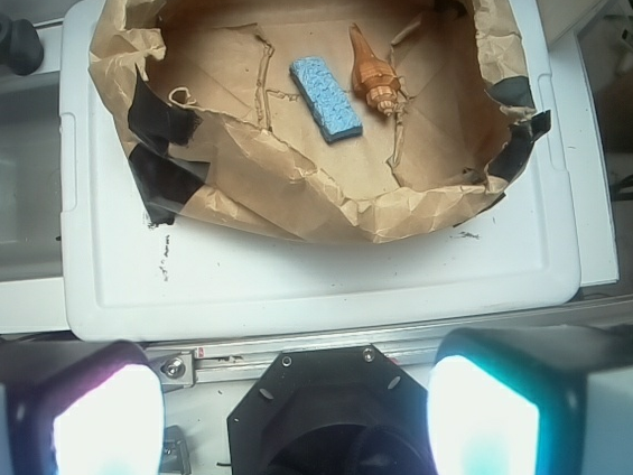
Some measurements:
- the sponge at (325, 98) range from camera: 0.291 meters
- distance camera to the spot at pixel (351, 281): 0.303 meters
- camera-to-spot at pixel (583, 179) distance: 0.320 meters
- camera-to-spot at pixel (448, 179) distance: 0.295 meters
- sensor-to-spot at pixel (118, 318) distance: 0.290 meters
